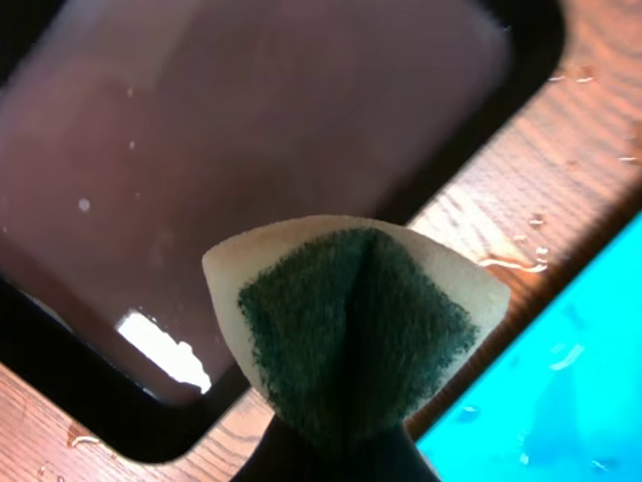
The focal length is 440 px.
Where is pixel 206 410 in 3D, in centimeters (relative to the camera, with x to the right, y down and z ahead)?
(-6.0, 8.9, 22.9)

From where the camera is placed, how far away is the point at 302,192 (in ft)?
0.704

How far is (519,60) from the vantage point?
0.191 metres

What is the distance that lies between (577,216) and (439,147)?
8.0 centimetres

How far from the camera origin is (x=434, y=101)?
0.667 ft

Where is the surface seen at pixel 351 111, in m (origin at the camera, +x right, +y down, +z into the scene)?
(0.014, -0.061, 0.206)

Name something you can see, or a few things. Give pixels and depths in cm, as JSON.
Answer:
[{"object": "folded green-and-cream sponge", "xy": [353, 328], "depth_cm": 6.9}, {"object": "turquoise tray", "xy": [629, 334], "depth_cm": 22.1}, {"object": "smaller black tray", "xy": [240, 159], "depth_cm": 21.3}]

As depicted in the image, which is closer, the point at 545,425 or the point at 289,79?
the point at 289,79

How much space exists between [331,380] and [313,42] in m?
0.177

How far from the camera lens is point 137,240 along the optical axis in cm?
22.3

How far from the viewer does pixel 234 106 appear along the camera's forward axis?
0.208 m

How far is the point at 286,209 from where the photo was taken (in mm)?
217

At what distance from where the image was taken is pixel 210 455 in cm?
25.0

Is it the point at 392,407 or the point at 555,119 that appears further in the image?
the point at 555,119

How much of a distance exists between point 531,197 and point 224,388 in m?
0.188

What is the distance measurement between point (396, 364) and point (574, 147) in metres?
0.192

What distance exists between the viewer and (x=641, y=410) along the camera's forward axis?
229 millimetres
